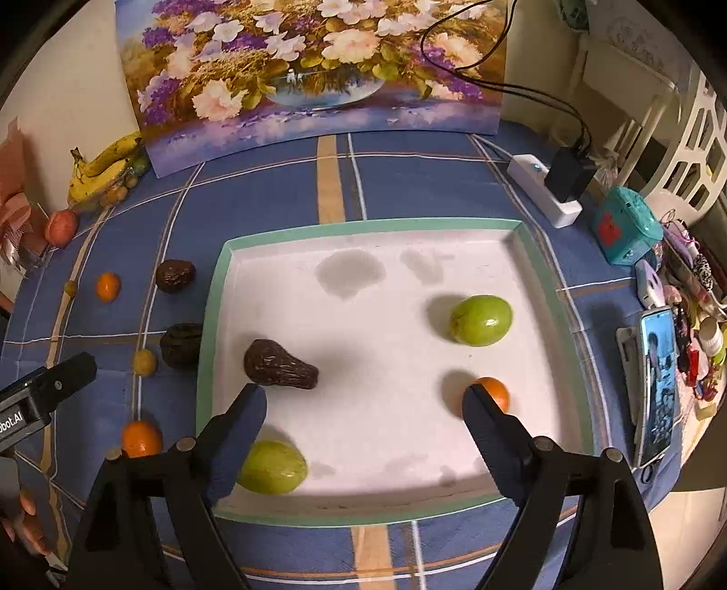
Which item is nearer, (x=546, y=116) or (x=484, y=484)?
(x=484, y=484)

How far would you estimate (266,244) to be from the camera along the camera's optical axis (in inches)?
9.45

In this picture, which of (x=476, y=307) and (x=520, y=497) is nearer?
(x=520, y=497)

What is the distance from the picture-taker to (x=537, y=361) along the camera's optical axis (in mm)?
203

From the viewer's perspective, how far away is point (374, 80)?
0.291 m

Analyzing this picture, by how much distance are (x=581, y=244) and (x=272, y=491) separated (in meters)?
0.404

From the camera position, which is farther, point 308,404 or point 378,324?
point 378,324

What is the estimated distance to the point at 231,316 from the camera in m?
0.226

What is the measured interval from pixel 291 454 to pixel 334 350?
0.285 feet

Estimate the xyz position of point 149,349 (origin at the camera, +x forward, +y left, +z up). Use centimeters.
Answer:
(21.5, 21.1, -3.7)

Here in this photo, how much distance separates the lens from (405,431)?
0.605 ft

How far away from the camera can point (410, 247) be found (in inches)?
10.01

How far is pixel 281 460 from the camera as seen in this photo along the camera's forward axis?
14.7cm

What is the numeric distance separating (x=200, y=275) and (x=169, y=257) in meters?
0.063

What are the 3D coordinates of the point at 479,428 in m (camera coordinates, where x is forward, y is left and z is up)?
(0.089, -0.043, -0.043)

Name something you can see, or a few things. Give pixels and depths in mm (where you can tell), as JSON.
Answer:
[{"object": "orange", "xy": [495, 393]}, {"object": "teal box", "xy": [625, 232]}, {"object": "dark avocado", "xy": [277, 366], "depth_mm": 179}, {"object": "phone", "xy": [657, 381]}, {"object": "power strip", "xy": [543, 195], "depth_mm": 274}]

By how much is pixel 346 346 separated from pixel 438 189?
0.210 meters

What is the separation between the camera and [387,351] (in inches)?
8.31
